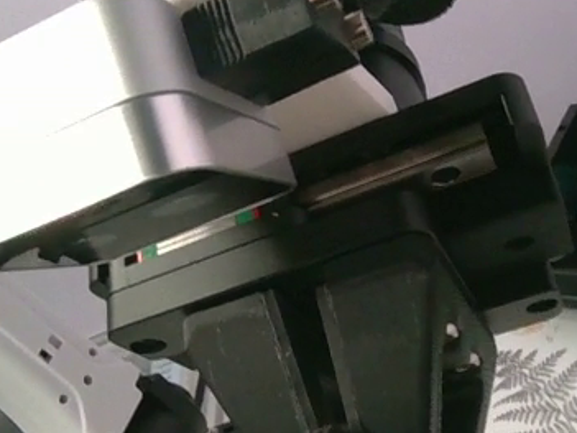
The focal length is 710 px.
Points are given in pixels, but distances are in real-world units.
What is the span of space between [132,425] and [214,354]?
320 mm

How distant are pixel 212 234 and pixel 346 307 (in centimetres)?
3.3

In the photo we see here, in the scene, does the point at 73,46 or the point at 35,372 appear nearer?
the point at 73,46

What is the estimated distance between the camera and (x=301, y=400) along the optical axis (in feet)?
0.415

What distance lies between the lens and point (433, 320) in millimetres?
122

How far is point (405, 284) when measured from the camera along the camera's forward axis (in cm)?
12.4

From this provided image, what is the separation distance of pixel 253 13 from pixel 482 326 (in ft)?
0.294

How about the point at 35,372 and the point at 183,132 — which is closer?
the point at 183,132

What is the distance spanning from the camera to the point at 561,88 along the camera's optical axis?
66.2 cm

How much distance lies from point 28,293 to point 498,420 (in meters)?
0.321

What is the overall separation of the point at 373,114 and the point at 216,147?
0.054 metres

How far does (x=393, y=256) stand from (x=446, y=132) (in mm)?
28

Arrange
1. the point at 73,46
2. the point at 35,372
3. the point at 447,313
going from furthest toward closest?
the point at 35,372, the point at 447,313, the point at 73,46

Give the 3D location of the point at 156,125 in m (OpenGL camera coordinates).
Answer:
(-0.017, 0.012, -0.094)

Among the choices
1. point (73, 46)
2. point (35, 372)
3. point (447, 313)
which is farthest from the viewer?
point (35, 372)

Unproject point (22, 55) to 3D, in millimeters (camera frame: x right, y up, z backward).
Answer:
(-35, 21, -98)

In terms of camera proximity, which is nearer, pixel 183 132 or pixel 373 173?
pixel 183 132

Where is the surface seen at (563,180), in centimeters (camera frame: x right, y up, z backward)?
(22.7, 3.0, -57.5)

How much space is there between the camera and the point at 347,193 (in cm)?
13.8

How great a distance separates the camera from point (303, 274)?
134mm

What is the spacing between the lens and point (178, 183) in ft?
0.341

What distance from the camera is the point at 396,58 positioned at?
172 millimetres

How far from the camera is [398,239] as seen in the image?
127 mm
